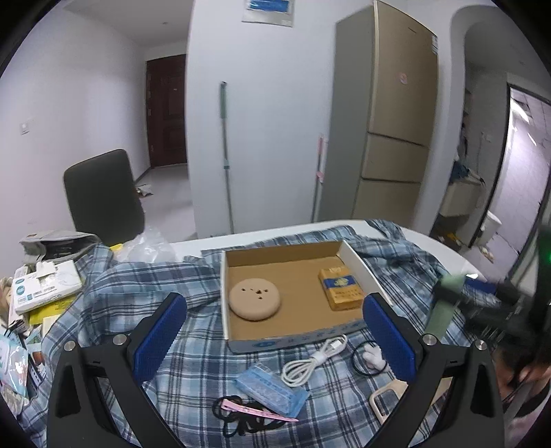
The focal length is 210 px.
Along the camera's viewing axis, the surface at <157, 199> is 2349 mm out.
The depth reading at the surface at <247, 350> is 244 mm.
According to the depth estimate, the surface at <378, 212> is 1175 mm from the camera.
